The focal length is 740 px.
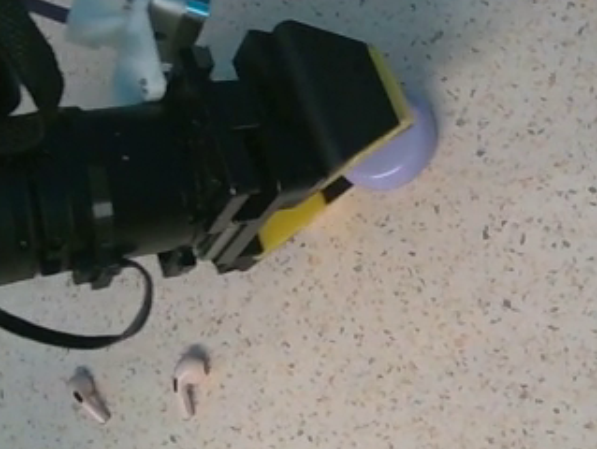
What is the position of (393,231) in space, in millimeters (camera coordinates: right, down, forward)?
(45, 3, 341)

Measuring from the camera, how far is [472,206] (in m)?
0.324

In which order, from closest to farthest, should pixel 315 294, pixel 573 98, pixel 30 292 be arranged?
1. pixel 573 98
2. pixel 315 294
3. pixel 30 292

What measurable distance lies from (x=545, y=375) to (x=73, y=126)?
0.679 ft

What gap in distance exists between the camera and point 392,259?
0.340 meters

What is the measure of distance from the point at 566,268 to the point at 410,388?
8.6 cm

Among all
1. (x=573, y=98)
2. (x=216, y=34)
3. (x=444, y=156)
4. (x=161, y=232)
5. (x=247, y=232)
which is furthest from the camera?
(x=216, y=34)

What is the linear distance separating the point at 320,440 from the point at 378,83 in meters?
0.172

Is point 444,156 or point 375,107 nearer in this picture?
point 375,107

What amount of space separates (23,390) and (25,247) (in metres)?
0.249

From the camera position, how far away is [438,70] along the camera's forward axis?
341 mm

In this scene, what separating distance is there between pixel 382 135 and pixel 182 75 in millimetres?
74

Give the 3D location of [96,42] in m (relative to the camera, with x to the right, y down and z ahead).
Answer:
(-0.087, -0.079, 0.318)

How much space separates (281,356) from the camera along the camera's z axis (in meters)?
0.362

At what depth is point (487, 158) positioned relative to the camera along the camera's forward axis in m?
0.324

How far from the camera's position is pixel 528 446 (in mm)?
299

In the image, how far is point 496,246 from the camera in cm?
31.6

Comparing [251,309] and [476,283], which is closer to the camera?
[476,283]

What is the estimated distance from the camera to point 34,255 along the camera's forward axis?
23.3cm

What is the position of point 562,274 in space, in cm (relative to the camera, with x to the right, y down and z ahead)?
(10.9, 2.1, 30.1)

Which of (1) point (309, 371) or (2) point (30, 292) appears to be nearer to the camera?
(1) point (309, 371)

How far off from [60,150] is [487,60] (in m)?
0.194

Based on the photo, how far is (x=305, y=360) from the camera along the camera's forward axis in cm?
35.5
